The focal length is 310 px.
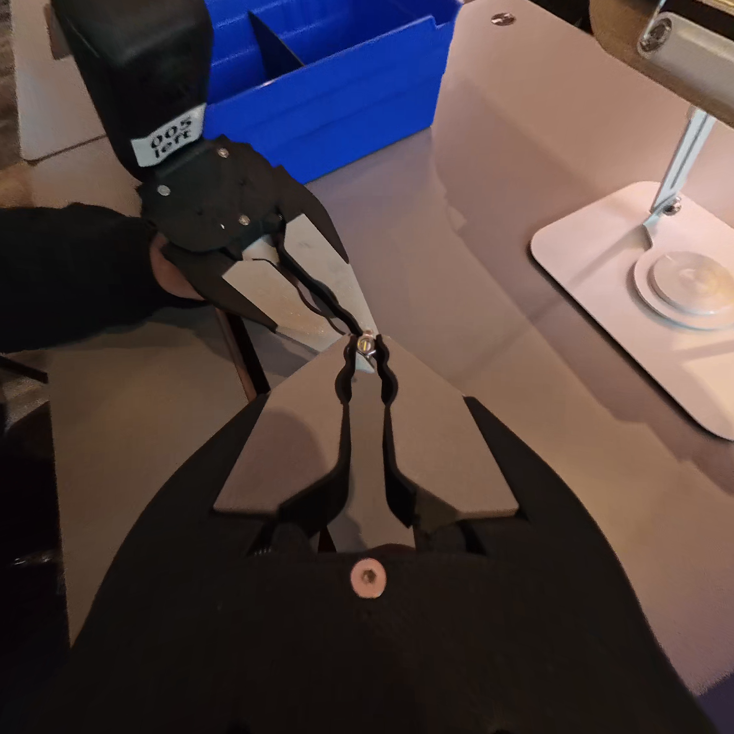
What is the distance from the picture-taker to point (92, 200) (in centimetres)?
37.0

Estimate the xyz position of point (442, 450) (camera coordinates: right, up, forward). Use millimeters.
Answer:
(19, -21, 77)

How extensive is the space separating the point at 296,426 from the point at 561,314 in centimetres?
26.9

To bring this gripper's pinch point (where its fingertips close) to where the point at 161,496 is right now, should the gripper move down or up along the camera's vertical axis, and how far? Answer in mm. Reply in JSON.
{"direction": "down", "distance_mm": 42}

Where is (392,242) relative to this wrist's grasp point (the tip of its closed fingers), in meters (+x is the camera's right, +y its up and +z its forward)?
(0.026, 0.111, 0.158)

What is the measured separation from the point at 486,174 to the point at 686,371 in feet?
0.861

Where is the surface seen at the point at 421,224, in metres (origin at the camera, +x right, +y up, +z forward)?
(0.056, 0.147, 0.317)

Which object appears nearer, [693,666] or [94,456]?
[693,666]

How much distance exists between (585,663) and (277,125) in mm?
372

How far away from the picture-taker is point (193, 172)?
170 millimetres

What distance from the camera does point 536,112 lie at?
372mm

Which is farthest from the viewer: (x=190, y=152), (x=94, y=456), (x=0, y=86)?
(x=0, y=86)

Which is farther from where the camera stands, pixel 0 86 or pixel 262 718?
pixel 0 86

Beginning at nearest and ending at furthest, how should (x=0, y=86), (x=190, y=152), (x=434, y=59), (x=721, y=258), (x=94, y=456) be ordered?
(x=190, y=152) → (x=94, y=456) → (x=721, y=258) → (x=434, y=59) → (x=0, y=86)

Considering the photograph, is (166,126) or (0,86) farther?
(0,86)

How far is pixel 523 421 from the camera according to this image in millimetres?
234

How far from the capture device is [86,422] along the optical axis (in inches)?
10.21

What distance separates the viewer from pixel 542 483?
0.069 meters

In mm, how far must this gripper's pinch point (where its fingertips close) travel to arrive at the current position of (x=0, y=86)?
3548

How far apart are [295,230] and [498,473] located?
0.561ft

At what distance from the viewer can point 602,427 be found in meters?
0.228

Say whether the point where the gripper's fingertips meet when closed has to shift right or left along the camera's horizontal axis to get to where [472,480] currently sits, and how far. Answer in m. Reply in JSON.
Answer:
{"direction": "right", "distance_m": 0.024}

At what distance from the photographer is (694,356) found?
240 mm

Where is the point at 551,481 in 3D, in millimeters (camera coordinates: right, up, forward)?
(42, -26, 70)

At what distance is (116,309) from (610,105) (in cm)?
58.3

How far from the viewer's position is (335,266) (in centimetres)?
18.7

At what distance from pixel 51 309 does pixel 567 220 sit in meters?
0.476
